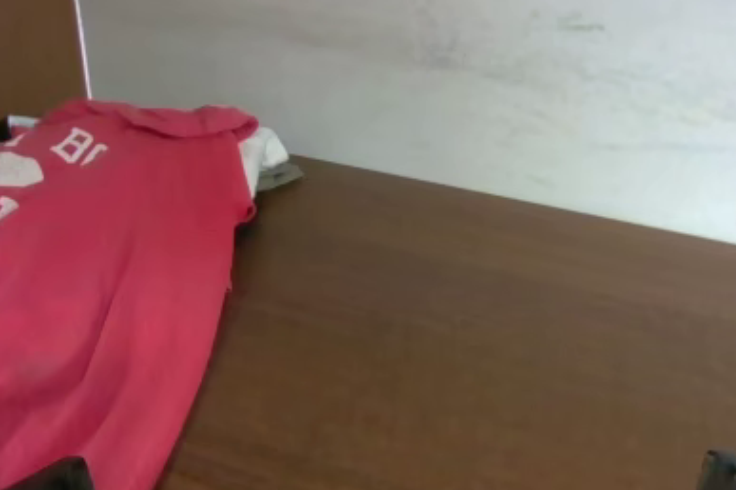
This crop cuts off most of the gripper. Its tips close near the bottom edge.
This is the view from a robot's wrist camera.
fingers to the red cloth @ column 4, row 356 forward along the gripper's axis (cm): 19.1
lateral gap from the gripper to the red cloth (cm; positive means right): -20.3
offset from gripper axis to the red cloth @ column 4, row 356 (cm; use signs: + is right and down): (-20.3, 10.6)
